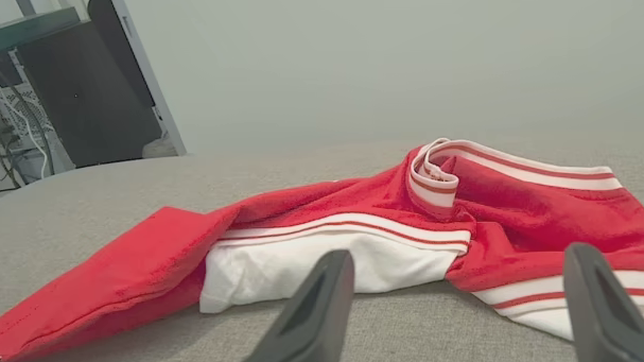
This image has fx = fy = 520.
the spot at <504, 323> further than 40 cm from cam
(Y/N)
N
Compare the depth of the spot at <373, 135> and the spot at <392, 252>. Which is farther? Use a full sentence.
Between the spot at <373, 135> and the spot at <392, 252>, the object deeper in the scene is the spot at <373, 135>.
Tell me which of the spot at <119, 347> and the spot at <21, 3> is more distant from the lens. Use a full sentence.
Of the two, the spot at <119, 347> and the spot at <21, 3>, the farther is the spot at <21, 3>.
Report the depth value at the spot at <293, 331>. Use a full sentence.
The z-distance from the camera to the spot at <293, 331> is 8.5 cm.
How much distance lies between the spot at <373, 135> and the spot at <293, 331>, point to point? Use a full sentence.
A straight line from the spot at <373, 135> to the spot at <293, 331> would be 85.6 cm long.
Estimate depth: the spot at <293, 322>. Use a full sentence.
Seen from the camera, the spot at <293, 322> lies at a depth of 8.8 cm.
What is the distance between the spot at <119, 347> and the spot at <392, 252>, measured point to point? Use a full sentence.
The distance separating the spot at <119, 347> and the spot at <392, 252> is roughly 17.6 cm.
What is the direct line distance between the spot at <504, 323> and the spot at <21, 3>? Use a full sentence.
The vector from the spot at <504, 323> to the spot at <21, 3> has a length of 217.6 cm.
